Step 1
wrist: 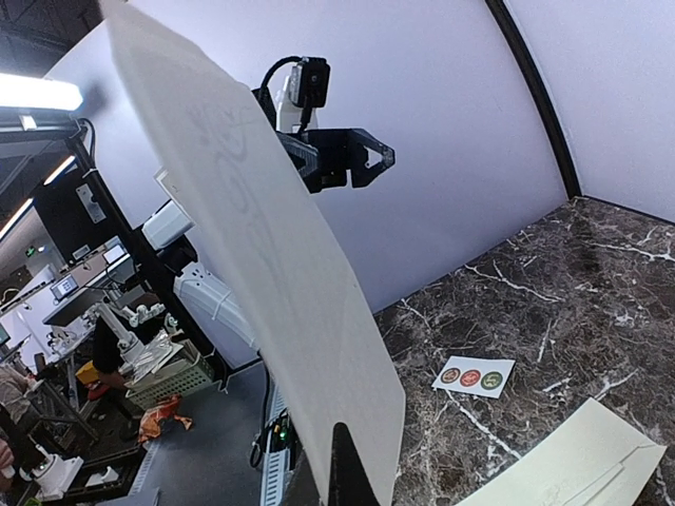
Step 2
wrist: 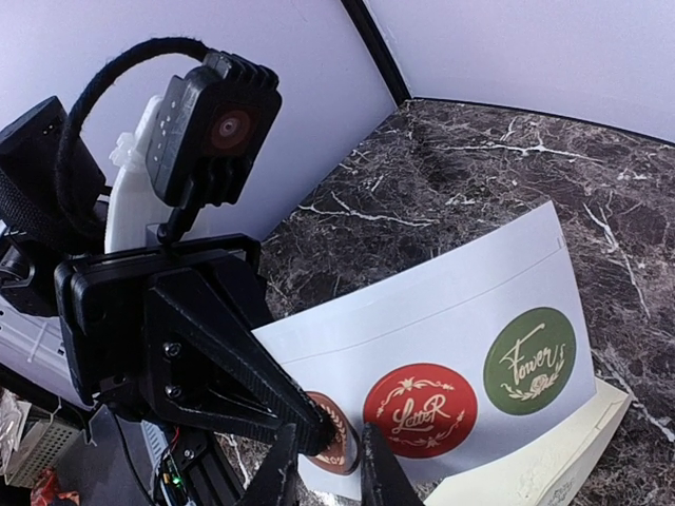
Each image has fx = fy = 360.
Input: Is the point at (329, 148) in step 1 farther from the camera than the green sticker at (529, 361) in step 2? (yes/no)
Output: Yes
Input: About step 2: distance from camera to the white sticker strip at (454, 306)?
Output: 3.4 inches
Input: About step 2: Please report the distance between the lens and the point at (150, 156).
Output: 4.5 inches
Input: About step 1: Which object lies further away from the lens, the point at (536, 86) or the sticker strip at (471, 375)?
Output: The point at (536, 86)
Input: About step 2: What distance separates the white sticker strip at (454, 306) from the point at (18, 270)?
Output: 9.8 inches
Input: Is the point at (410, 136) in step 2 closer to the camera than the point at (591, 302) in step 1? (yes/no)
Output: No
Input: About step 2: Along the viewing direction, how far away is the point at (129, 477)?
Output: 17.8 inches
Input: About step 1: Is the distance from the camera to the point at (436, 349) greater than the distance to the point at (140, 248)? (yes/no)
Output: No
